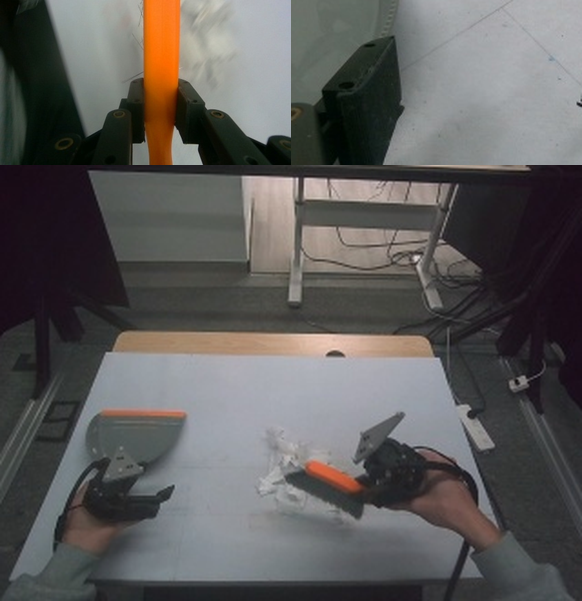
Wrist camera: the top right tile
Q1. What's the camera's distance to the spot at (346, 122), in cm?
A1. 7.7 cm

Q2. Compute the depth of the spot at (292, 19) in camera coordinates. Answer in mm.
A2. 177 mm

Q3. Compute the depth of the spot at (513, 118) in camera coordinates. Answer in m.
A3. 0.133 m

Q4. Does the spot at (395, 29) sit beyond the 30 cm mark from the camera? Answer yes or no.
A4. No

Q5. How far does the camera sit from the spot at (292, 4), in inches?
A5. 7.2 in

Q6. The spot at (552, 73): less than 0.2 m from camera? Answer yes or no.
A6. Yes

